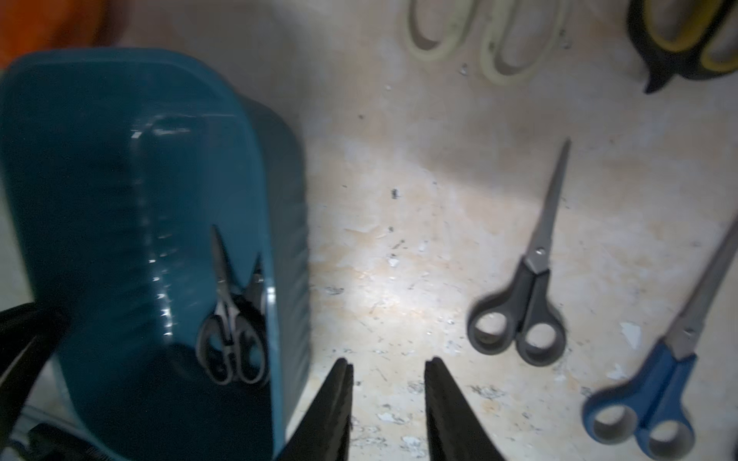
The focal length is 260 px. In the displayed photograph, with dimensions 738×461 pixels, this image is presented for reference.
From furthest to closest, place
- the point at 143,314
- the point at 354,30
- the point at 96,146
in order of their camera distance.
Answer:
1. the point at 143,314
2. the point at 96,146
3. the point at 354,30

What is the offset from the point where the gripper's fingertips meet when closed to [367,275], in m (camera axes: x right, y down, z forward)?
(-0.004, -0.018, 0.093)

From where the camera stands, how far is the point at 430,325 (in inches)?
7.47

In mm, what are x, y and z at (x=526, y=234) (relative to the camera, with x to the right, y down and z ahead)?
(98, 4, 165)

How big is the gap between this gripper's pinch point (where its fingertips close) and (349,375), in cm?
1.1

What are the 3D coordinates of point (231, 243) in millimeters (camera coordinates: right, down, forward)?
(-110, 12, 200)

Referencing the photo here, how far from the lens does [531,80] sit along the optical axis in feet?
0.48

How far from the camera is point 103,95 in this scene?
0.15m

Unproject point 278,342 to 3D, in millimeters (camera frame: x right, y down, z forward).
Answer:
(-50, 56, 136)

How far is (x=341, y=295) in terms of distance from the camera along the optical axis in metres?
0.20

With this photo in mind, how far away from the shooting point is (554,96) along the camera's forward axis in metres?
0.14

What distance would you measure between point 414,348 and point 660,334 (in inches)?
6.20

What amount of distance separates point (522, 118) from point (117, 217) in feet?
0.94

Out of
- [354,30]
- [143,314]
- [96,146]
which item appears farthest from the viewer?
[143,314]

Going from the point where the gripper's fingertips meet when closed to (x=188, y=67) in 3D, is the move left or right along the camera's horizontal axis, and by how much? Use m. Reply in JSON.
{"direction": "left", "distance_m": 0.078}

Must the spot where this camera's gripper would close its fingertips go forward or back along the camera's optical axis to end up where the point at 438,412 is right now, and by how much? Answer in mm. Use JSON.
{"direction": "back", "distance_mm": 26}

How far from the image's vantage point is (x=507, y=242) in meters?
0.17

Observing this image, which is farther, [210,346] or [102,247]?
[210,346]

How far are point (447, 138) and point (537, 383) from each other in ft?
0.57

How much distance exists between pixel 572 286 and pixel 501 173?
84 millimetres

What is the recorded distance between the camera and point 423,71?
153 millimetres

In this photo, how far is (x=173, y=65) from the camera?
0.11 m

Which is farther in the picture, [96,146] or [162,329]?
[162,329]

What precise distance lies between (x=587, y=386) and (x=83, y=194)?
14.47 inches

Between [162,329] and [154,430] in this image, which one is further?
[162,329]

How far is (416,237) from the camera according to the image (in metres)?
0.18

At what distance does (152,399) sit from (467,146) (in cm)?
29.3
